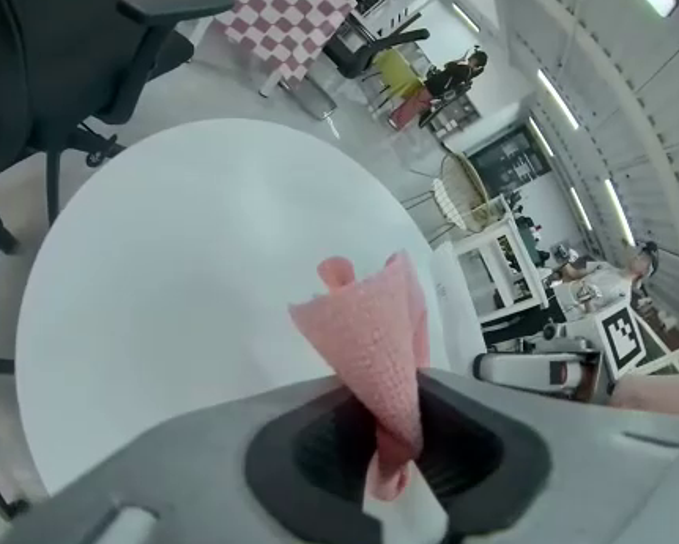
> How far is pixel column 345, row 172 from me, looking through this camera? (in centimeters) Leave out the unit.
30.5
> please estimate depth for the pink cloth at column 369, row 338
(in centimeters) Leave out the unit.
7.2
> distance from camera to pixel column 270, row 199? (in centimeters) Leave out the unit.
20.6
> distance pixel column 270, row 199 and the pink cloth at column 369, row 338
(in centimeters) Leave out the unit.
17.3
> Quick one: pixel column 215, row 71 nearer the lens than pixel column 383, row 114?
yes
